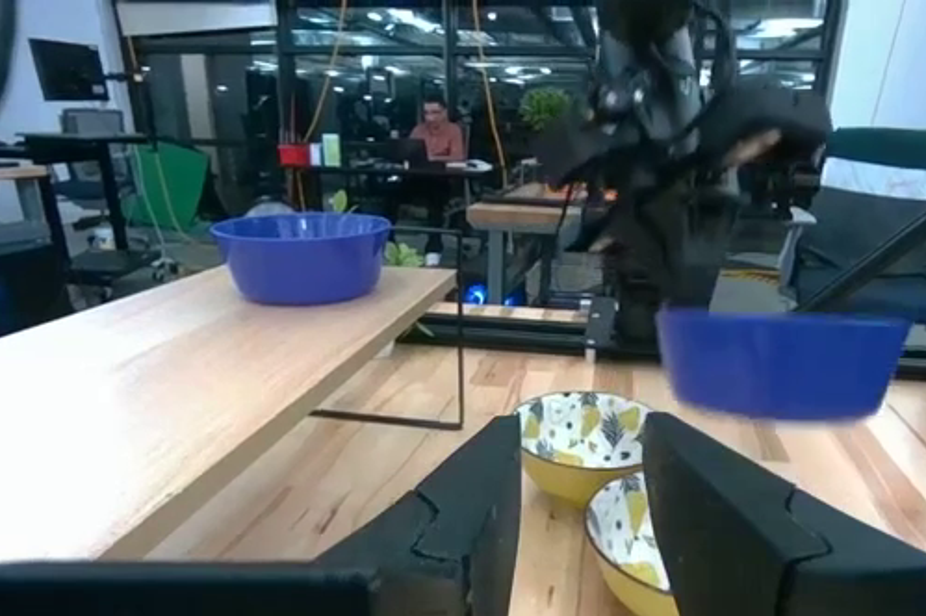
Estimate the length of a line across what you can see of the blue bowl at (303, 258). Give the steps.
Real size ≈ 10.0 cm
Opposite edges: (225, 259), (383, 259)
Apparent size = 383 − 225 = 158 px
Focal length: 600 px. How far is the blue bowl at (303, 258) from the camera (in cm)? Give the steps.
Depth = focal length × real size / apparent size = 600 × 10.0 / 158 = 38.0 cm
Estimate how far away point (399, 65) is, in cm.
378.5
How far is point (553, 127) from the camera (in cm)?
33.1
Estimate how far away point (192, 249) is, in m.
3.55
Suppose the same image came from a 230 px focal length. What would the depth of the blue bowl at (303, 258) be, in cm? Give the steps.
Depth = focal length × real size / apparent size = 230 × 10.0 / 158 = 14.6 cm
